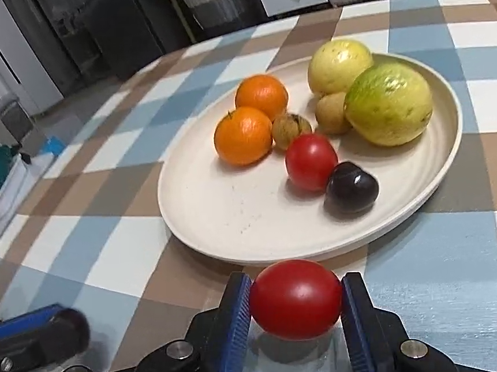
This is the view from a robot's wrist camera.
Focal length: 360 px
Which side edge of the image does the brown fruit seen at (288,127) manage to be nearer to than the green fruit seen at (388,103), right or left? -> left
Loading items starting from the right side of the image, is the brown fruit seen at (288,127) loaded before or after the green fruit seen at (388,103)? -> after
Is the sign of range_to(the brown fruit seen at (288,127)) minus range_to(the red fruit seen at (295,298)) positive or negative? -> positive
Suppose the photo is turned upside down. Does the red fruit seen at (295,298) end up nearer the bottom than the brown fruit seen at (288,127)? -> no
